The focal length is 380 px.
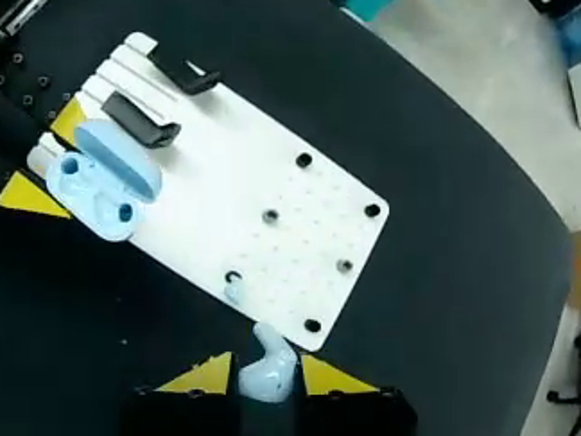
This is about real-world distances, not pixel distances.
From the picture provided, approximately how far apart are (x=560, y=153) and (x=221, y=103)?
2252 millimetres

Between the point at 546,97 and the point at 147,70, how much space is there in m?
2.380

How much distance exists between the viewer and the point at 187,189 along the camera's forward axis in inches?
11.76

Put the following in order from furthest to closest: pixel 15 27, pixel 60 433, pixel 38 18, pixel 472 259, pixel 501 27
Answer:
1. pixel 501 27
2. pixel 472 259
3. pixel 38 18
4. pixel 60 433
5. pixel 15 27

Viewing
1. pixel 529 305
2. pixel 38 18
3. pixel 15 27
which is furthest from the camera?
pixel 529 305

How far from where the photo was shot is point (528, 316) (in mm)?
437

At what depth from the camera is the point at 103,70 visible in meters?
0.286

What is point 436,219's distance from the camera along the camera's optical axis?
0.394 meters

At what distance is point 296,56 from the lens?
363 millimetres

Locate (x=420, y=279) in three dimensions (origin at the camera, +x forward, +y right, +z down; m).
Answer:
(0.375, 0.136, 0.063)

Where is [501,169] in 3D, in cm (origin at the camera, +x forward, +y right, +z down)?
(45.1, 28.5, -6.4)

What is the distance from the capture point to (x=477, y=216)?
42.0cm

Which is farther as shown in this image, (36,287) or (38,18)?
(38,18)

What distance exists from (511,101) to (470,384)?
5.959 feet

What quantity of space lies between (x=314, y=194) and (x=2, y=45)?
0.269m

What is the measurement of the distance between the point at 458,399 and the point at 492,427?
0.325 feet

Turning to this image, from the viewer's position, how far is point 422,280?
0.376 meters

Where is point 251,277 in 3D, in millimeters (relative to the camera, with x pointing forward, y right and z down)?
(307, -31, 49)

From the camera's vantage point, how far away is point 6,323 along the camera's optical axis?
0.777 feet

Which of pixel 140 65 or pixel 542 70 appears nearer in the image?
pixel 140 65

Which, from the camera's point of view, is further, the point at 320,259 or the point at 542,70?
the point at 542,70

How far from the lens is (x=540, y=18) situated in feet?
6.840

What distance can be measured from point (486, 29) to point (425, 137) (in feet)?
6.248
